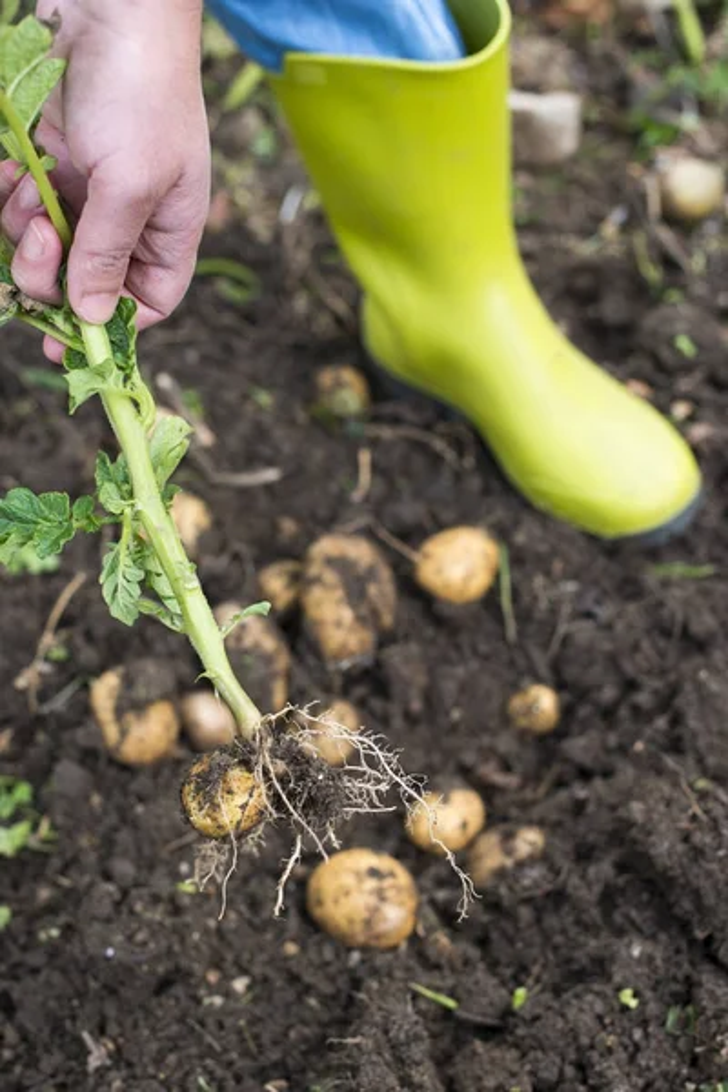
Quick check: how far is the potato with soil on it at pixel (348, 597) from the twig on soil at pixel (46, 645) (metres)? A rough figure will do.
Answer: 0.2 metres
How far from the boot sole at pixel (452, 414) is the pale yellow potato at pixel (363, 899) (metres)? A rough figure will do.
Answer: 0.4 metres
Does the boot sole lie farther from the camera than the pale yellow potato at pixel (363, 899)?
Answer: yes
